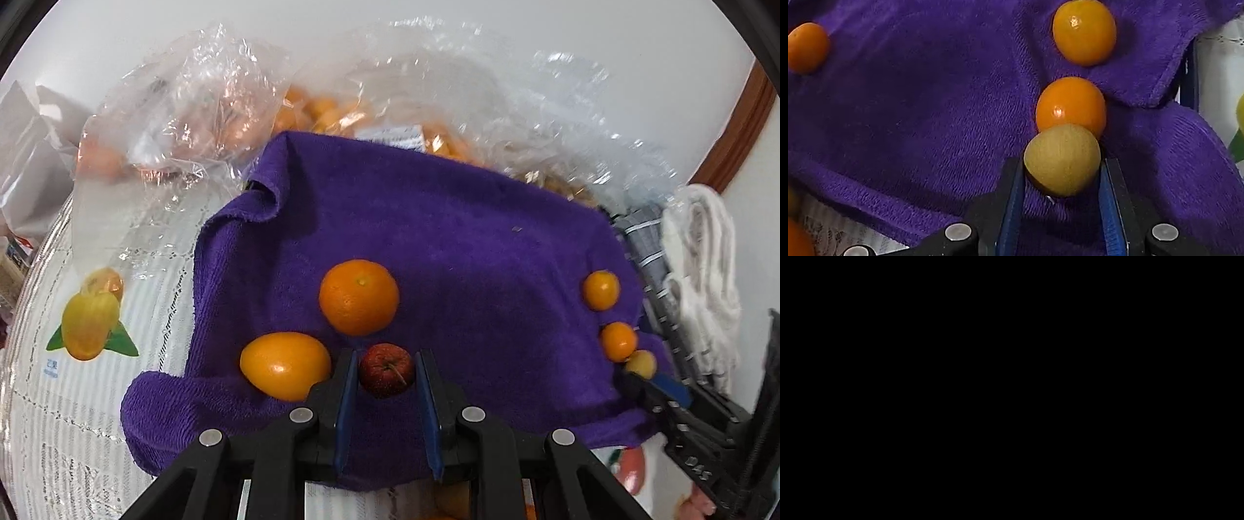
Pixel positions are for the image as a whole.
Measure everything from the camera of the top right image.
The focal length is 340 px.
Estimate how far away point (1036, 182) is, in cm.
11.3
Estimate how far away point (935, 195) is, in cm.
14.3
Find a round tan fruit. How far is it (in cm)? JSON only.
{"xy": [1062, 158], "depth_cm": 11.0}
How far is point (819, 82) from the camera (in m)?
0.196
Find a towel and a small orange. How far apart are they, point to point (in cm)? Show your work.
Towel: at (944, 49), depth ≈ 19.9 cm
Small orange: at (1070, 106), depth ≈ 13.5 cm
Offset in the image plane ≈ 8.1 cm
Depth offset = 19.9 − 13.5 = 6.4 cm
Total distance = √(offset in the image plane² + depth offset²) = √(8.1² + 6.4²) = 10.3 cm
